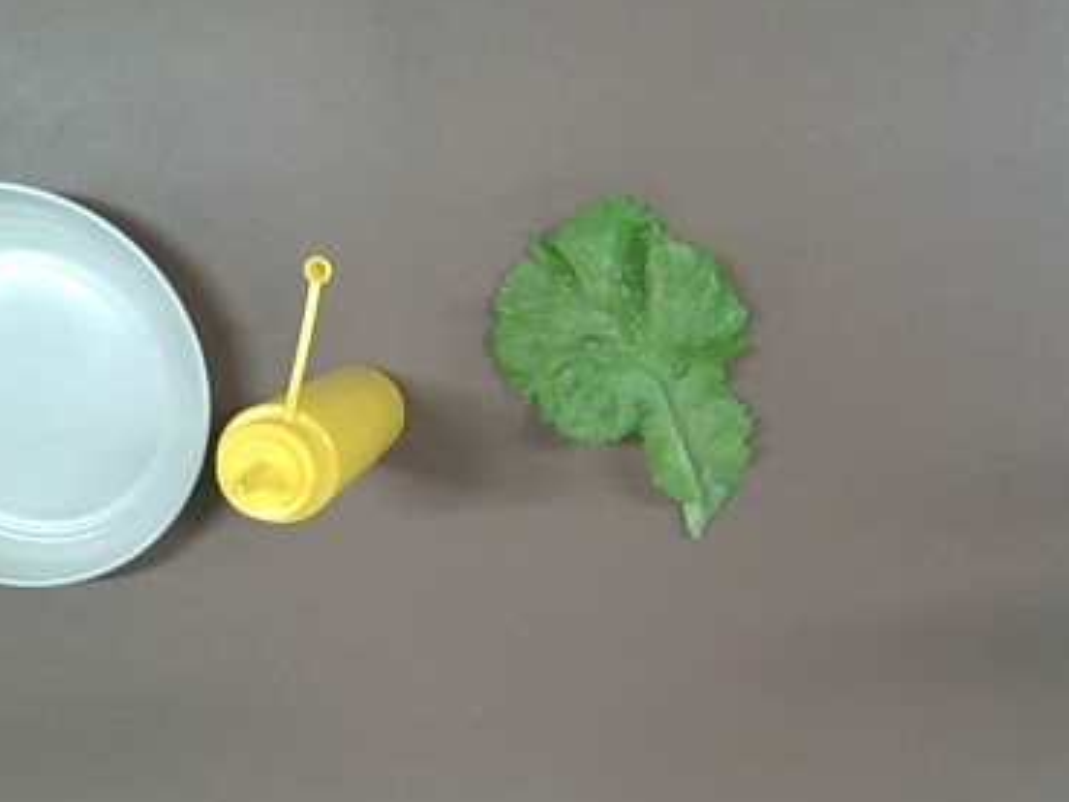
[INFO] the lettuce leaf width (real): 14.3 centimeters
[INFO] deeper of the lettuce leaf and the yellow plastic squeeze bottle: The lettuce leaf
